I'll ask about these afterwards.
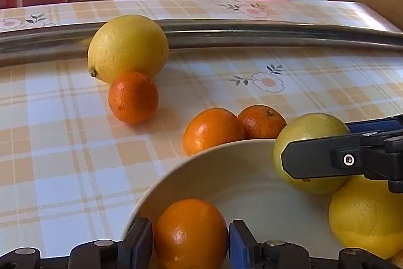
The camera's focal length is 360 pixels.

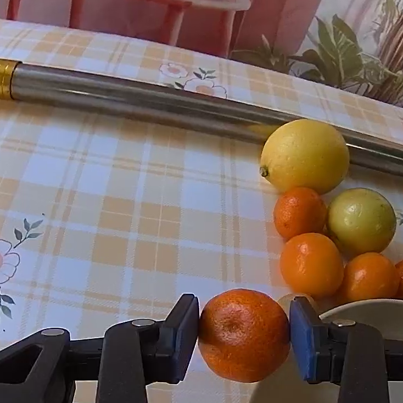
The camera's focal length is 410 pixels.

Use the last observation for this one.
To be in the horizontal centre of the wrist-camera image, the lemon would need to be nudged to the left.
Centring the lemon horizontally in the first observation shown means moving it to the right.
